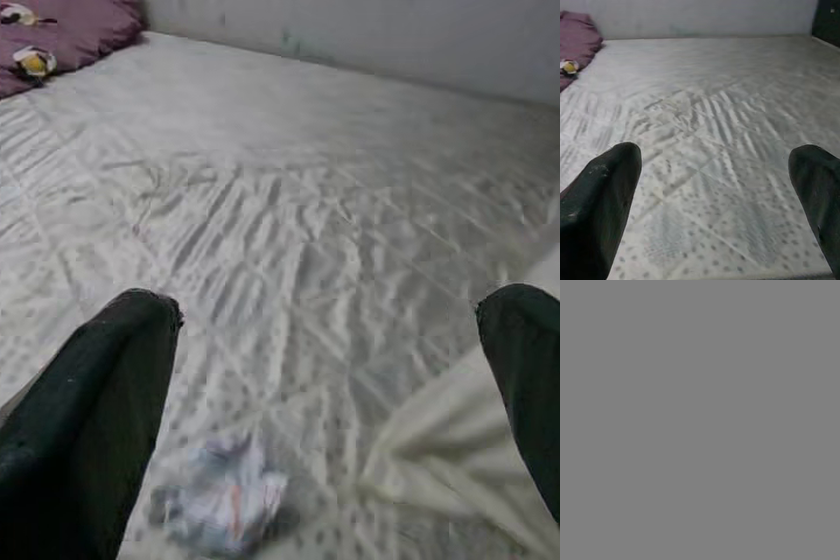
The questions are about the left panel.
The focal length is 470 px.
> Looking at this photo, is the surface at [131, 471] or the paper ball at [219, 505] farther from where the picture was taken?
the paper ball at [219, 505]
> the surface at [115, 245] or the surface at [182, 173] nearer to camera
the surface at [115, 245]
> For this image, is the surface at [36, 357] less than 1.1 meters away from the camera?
yes
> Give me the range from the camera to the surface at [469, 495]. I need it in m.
0.35 meters
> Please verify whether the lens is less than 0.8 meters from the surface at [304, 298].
yes
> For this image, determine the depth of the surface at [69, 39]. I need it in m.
1.07 meters
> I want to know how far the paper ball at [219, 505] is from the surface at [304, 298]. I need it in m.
0.25 meters
